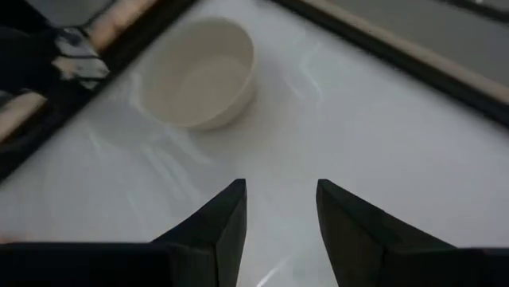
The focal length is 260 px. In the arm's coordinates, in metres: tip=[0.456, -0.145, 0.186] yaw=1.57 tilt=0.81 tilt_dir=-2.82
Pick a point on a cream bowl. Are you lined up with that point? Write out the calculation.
Cream bowl: at (202, 72)
Where the gripper would land, going straight down: (322, 228)
Error right in the picture ≈ -0.171 m
Error up in the picture ≈ 0.252 m
Picture right, in the arm's axes = (cos(yaw), sin(yaw)) = (cos(1.57), sin(1.57)) = (0.001, 1.000)
Picture up, in the arm's axes = (-sin(yaw), cos(yaw)) = (-1.000, 0.001)
Move = error right * picture right + error up * picture up = -0.171 * (0.001, 1.000) + 0.252 * (-1.000, 0.001) = (-0.252, -0.171) m
Target = tip + move = (0.456, -0.145) + (-0.252, -0.171) = (0.204, -0.316) m
Length of the move = sqrt((-0.252)^2 + (-0.171)^2) = 0.305 m
Lined up (within 0.02 m)? 0.305 >= 0.02, so no
